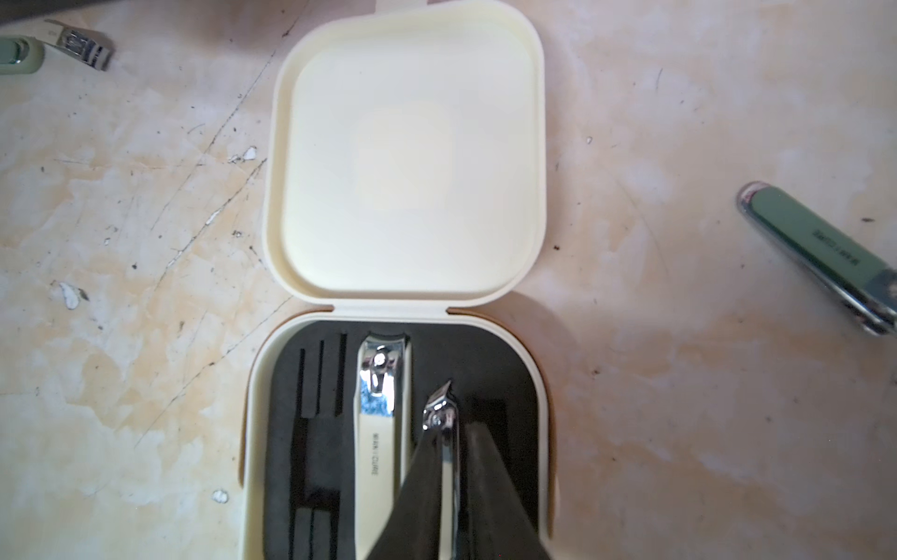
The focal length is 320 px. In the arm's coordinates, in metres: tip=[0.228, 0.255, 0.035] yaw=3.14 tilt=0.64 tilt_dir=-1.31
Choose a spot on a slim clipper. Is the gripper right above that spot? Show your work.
Slim clipper: pixel (442, 426)
Where the gripper would land: (458, 440)
Gap right in the image ≈ -0.005 m
Gap up in the image ≈ 0.005 m
Image right, in the arm's axes = (cos(yaw), sin(yaw)) = (cos(3.14), sin(3.14)) = (-1.000, 0.002)
Image up, in the arm's axes = (-sin(yaw), cos(yaw)) = (-0.002, -1.000)
Move = gap right * image right + gap up * image up = -0.005 * (-1.000, 0.002) + 0.005 * (-0.002, -1.000) = (0.005, -0.005) m
Target = tip + move = (0.228, 0.255) + (0.005, -0.005) = (0.233, 0.250) m
Length of the move = sqrt(0.005^2 + (-0.005)^2) = 0.007 m
Lined up (within 0.02 m)? 0.007 < 0.02, so yes
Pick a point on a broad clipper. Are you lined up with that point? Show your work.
Broad clipper: pixel (380, 413)
Where the gripper would land: (458, 440)
Gap right in the image ≈ -0.026 m
Gap up in the image ≈ 0.009 m
Image right, in the arm's axes = (cos(yaw), sin(yaw)) = (cos(3.14), sin(3.14)) = (-1.000, 0.002)
Image up, in the arm's axes = (-sin(yaw), cos(yaw)) = (-0.002, -1.000)
Move = gap right * image right + gap up * image up = -0.026 * (-1.000, 0.002) + 0.009 * (-0.002, -1.000) = (0.026, -0.009) m
Target = tip + move = (0.228, 0.255) + (0.026, -0.009) = (0.254, 0.246) m
Length of the move = sqrt(0.026^2 + (-0.009)^2) = 0.028 m
Lined up (within 0.02 m)? 0.028 >= 0.02, so no
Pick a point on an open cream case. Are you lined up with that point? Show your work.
Open cream case: pixel (407, 154)
Where the gripper would land: (458, 440)
Gap right in the image ≈ -0.023 m
Gap up in the image ≈ 0.105 m
Image right, in the arm's axes = (cos(yaw), sin(yaw)) = (cos(3.14), sin(3.14)) = (-1.000, 0.002)
Image up, in the arm's axes = (-sin(yaw), cos(yaw)) = (-0.002, -1.000)
Move = gap right * image right + gap up * image up = -0.023 * (-1.000, 0.002) + 0.105 * (-0.002, -1.000) = (0.023, -0.105) m
Target = tip + move = (0.228, 0.255) + (0.023, -0.105) = (0.251, 0.150) m
Length of the move = sqrt(0.023^2 + (-0.105)^2) = 0.107 m
Lined up (within 0.02 m)? 0.107 >= 0.02, so no
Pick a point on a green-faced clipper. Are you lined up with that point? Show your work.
Green-faced clipper: pixel (820, 257)
Where the gripper would land: (458, 440)
Gap right in the image ≈ 0.116 m
Gap up in the image ≈ 0.057 m
Image right, in the arm's axes = (cos(yaw), sin(yaw)) = (cos(3.14), sin(3.14)) = (-1.000, 0.002)
Image up, in the arm's axes = (-sin(yaw), cos(yaw)) = (-0.002, -1.000)
Move = gap right * image right + gap up * image up = 0.116 * (-1.000, 0.002) + 0.057 * (-0.002, -1.000) = (-0.116, -0.057) m
Target = tip + move = (0.228, 0.255) + (-0.116, -0.057) = (0.112, 0.198) m
Length of the move = sqrt((-0.116)^2 + (-0.057)^2) = 0.129 m
Lined up (within 0.02 m)? 0.129 >= 0.02, so no
